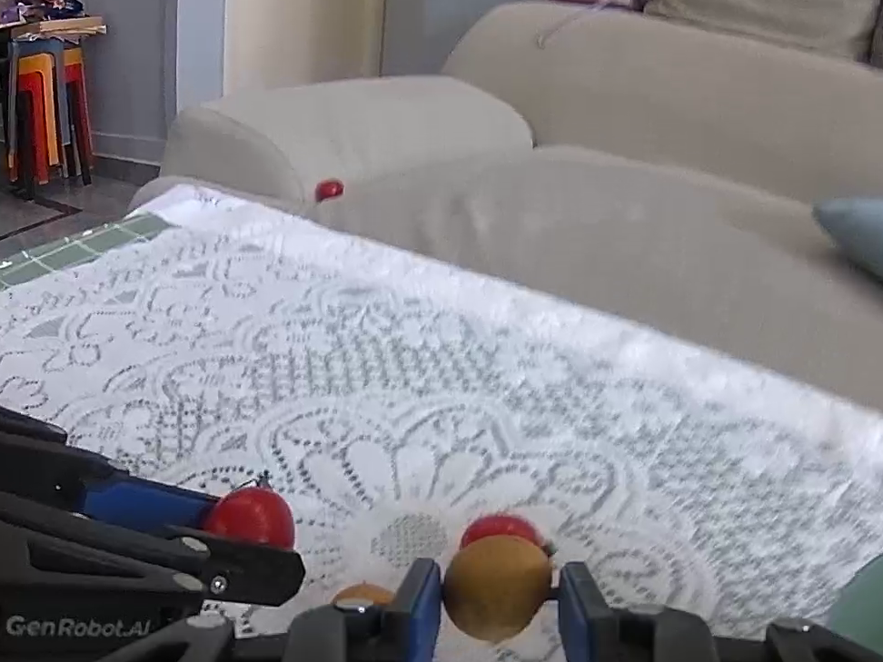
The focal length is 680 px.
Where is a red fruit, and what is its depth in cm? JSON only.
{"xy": [251, 516], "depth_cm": 19.6}
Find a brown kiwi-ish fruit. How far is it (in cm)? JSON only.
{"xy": [499, 581], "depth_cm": 13.8}
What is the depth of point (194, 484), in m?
0.300
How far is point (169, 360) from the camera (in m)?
0.392
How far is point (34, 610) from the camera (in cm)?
9.3
